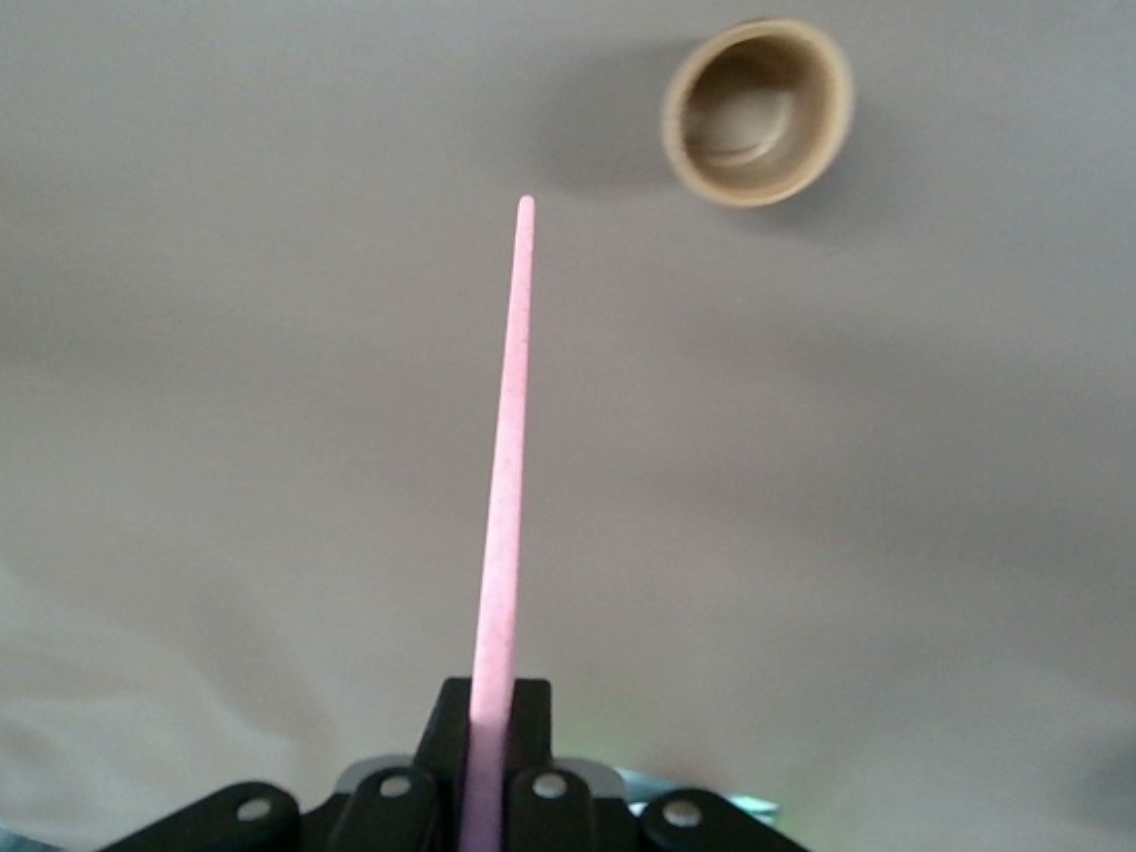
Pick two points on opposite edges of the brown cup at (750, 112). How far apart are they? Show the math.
Actual span ≈ 8.9 cm
Opposite edges: (662, 112), (850, 112)
Span in the image = 850 - 662 = 188 px
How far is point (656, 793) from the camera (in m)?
0.701
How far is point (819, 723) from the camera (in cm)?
65.3
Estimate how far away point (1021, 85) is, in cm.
45.8
